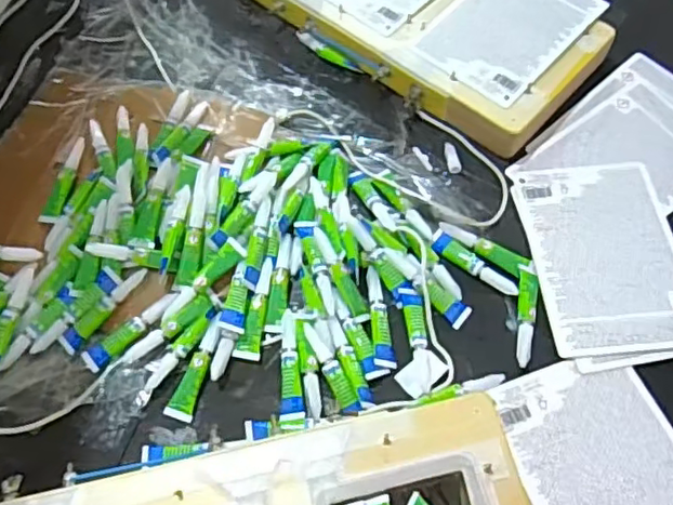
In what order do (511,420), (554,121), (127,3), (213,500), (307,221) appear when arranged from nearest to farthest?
(213,500), (511,420), (307,221), (554,121), (127,3)

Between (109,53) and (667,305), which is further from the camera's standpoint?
(109,53)

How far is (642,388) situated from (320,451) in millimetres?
236

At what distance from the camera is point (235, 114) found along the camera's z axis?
2.017ft

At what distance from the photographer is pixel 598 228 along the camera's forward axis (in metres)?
0.545

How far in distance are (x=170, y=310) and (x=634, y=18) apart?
1.790 feet

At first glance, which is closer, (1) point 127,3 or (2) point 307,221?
(2) point 307,221

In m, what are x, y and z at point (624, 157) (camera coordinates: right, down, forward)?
(0.253, -0.084, 0.581)

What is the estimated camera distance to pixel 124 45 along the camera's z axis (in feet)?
2.197

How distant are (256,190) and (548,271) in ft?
0.801

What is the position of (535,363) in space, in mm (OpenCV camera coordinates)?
(147, 82, 497)

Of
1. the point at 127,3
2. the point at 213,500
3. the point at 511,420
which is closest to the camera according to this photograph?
the point at 213,500

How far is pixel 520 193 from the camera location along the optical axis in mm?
568

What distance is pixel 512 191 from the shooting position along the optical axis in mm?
569

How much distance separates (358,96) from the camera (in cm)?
63.3

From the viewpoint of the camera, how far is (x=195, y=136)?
1.935 ft

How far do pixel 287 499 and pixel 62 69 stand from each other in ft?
1.555

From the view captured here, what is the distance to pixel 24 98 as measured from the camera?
63.6cm

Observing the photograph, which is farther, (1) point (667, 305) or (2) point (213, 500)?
(1) point (667, 305)

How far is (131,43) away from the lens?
2.198 ft

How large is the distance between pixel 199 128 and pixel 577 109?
0.347 m

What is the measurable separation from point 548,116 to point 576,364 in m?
0.229

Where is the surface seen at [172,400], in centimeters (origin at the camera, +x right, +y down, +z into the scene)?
(-11.9, 10.7, 49.1)
